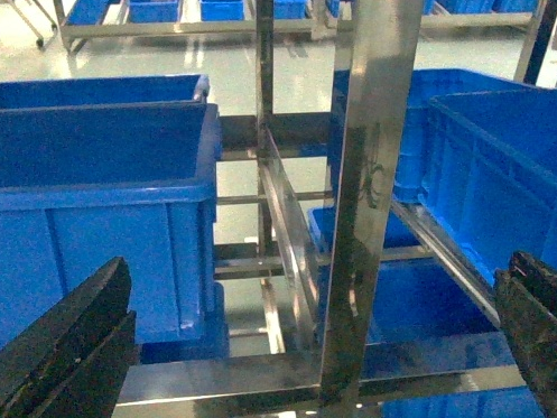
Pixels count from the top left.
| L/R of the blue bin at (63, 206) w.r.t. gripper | left |
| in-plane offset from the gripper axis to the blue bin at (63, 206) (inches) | left by 7.1 / down by 5.8 |
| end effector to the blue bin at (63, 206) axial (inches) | 8.7 |
